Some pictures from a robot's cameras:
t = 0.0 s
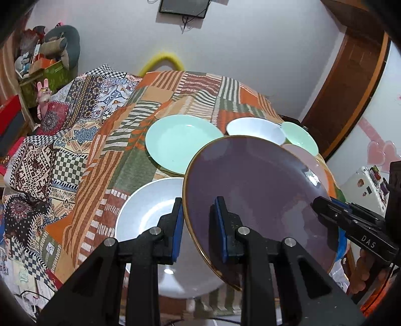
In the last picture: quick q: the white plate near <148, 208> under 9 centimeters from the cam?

Nope

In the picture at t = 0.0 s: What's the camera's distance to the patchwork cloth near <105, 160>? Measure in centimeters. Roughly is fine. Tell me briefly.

Depth: 32 centimeters.

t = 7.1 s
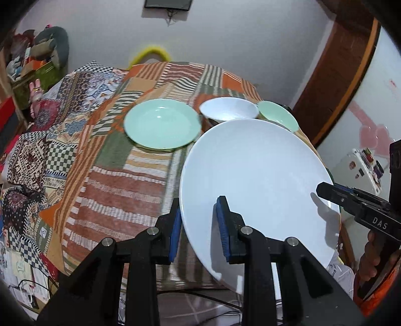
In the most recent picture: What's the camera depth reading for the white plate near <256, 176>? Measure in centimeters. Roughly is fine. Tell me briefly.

16 centimeters, roughly.

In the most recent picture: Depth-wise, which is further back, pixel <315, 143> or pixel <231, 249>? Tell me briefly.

My answer is pixel <315, 143>.

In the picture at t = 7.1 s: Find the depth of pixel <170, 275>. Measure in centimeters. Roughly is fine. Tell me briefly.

Roughly 17 centimeters.

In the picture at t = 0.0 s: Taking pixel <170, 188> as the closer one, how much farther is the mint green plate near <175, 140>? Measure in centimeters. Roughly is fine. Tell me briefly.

10 centimeters.

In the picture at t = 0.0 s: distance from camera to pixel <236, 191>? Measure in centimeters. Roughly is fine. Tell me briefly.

It's 15 centimeters away.

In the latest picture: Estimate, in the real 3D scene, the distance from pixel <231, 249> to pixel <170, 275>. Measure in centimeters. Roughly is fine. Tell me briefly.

That's roughly 16 centimeters.

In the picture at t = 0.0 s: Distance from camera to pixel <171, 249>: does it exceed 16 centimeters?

Nope

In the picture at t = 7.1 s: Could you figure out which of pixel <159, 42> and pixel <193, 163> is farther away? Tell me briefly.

Pixel <159, 42> is farther.

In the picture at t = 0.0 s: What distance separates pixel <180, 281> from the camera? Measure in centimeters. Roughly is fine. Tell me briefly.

I'd estimate 17 centimeters.

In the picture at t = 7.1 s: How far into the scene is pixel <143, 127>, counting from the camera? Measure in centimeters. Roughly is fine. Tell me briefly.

34 centimeters from the camera.

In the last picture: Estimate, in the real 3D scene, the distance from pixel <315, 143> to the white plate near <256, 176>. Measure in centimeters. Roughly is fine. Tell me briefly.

Roughly 152 centimeters.

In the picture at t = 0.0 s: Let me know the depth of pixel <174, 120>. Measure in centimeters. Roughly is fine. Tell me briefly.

Roughly 38 centimeters from the viewpoint.

